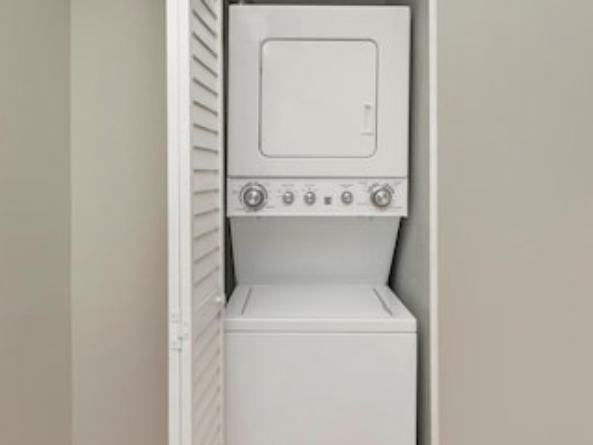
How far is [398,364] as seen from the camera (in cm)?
209

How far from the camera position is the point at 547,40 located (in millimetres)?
2002

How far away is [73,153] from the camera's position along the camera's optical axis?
2.06 metres

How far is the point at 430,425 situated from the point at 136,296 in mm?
998

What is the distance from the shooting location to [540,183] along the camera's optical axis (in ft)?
6.64

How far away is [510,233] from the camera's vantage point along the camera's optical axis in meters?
2.04

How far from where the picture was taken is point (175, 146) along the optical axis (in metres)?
1.52

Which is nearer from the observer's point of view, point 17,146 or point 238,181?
point 17,146

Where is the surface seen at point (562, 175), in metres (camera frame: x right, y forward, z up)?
(0.81, 2.02, 0.14)

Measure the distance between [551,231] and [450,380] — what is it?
55 cm

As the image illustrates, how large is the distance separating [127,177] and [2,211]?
51 centimetres

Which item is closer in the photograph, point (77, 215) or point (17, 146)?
point (17, 146)

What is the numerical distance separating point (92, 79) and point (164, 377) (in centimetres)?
95

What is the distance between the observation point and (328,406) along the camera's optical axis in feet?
6.89

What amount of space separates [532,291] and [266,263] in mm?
1008

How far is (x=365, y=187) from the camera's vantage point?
2363 mm

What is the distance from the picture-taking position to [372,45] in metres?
2.34

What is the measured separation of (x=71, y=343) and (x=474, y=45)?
1.53 metres

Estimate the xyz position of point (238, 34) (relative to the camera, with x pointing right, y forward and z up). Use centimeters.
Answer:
(-20, 232, 66)

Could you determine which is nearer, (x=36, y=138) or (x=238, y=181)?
(x=36, y=138)

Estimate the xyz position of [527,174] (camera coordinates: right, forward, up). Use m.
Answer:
(0.70, 2.02, 0.15)
